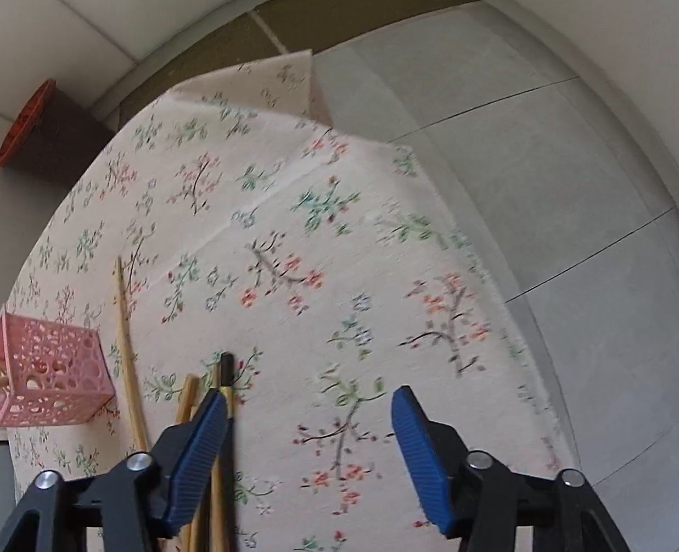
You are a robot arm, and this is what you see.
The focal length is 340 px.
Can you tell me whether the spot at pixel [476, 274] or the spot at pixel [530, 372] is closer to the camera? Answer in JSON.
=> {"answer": "spot at pixel [530, 372]"}
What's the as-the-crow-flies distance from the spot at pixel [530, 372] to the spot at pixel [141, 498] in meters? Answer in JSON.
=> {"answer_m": 0.197}
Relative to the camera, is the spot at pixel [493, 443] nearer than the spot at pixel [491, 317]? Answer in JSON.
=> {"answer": true}
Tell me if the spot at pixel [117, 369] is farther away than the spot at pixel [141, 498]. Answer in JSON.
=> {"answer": true}
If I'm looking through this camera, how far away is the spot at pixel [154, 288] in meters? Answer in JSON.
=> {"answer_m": 0.234}
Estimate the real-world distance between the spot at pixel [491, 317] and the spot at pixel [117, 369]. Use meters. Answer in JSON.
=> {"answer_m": 0.278}
